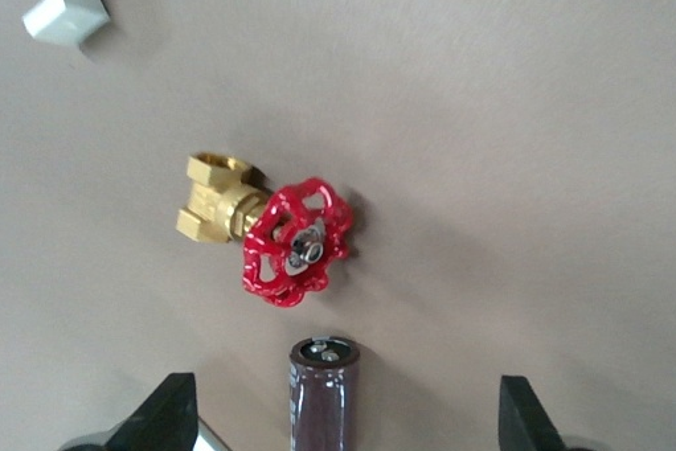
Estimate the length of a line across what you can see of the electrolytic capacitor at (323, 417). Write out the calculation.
Actual size ≈ 2.8 cm
Edge pixels: (290, 417), (355, 417)
Size in pixels = 355 - 290 = 65 px
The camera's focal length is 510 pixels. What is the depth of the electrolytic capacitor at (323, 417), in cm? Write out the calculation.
Depth = focal length · actual size / size in pixels = 510 · 2.8 / 65 = 22.0 cm
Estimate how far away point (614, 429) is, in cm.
19.8
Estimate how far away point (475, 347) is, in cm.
21.0
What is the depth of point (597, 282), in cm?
19.1
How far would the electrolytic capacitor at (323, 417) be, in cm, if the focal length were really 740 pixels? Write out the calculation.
Depth = focal length · actual size / size in pixels = 740 · 2.8 / 65 = 31.9 cm
